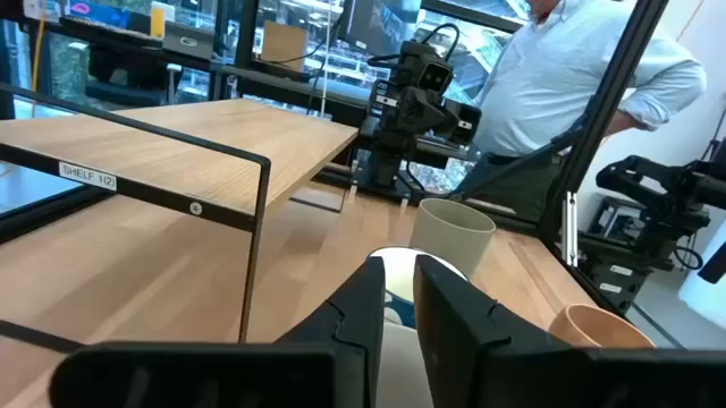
Give the range difference of point column 107, row 67 relative to point column 691, row 363.
[a] 136.8 cm [b] 282.2 cm [c] 66.3 cm
b
Give the range difference of point column 303, row 144 relative to point column 490, row 306.
[a] 33.1 cm [b] 17.2 cm
a
Give the range difference of point column 488, row 253 relative to point column 163, row 262.
[a] 23.9 cm [b] 15.6 cm
a
Looking at this photo, what's the depth of point column 290, row 102?
[a] 110.7 cm [b] 224.4 cm
a
If you stretched a string from point column 290, row 102 straight to point column 107, row 67, how long would it be?
[a] 892.0 cm [b] 263.9 cm [c] 1640.0 cm [d] 485.2 cm
b
I'm wondering how far point column 488, row 253 is from point column 691, row 363.
[a] 102.9 cm [b] 62.2 cm [c] 37.5 cm [d] 22.7 cm
b
